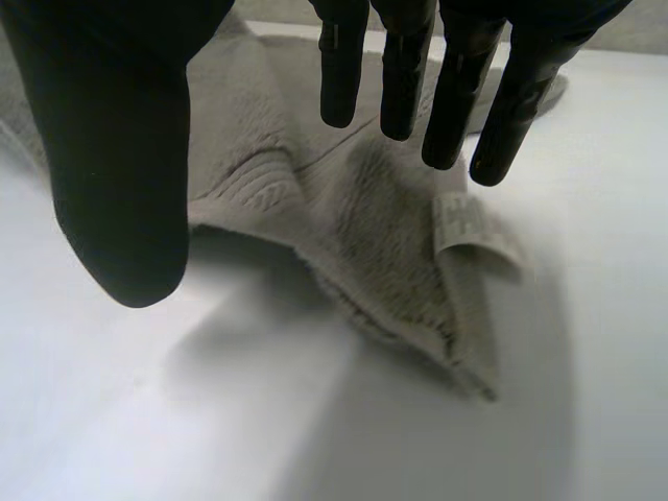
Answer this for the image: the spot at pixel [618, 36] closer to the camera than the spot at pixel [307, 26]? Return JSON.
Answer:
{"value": true}
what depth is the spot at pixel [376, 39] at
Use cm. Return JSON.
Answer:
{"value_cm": 62.3}
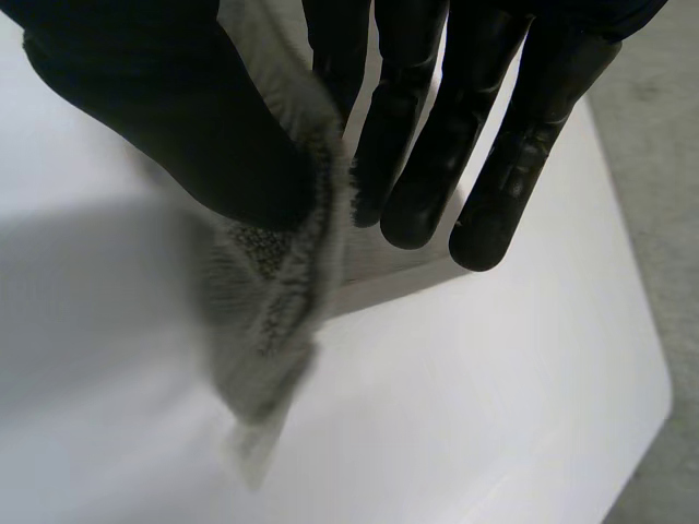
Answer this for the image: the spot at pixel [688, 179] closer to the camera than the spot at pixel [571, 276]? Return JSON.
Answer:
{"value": false}
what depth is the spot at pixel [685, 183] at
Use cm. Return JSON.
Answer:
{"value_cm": 57.6}
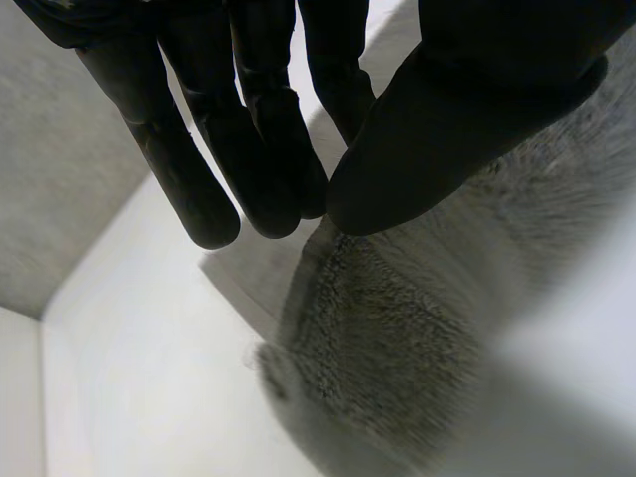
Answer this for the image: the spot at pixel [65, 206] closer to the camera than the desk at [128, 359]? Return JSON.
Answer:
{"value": false}
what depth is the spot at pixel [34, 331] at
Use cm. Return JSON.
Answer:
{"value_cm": 61.8}
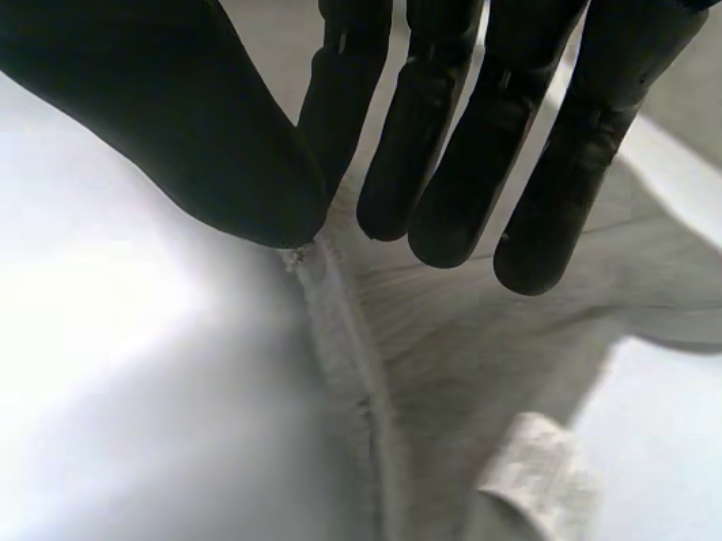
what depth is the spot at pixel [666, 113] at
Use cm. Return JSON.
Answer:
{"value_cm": 61.4}
